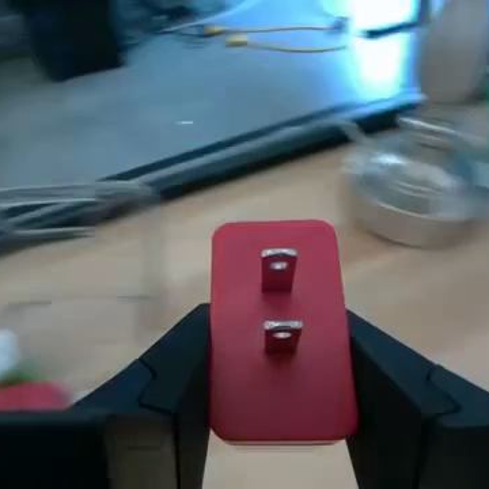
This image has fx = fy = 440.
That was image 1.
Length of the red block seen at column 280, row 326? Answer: Approximately 45 mm.
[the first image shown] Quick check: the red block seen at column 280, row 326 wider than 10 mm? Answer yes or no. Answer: Yes.
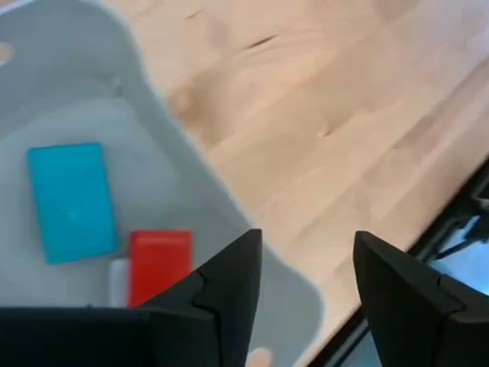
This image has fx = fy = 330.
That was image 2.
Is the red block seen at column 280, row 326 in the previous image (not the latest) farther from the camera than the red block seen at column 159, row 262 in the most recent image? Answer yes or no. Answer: No.
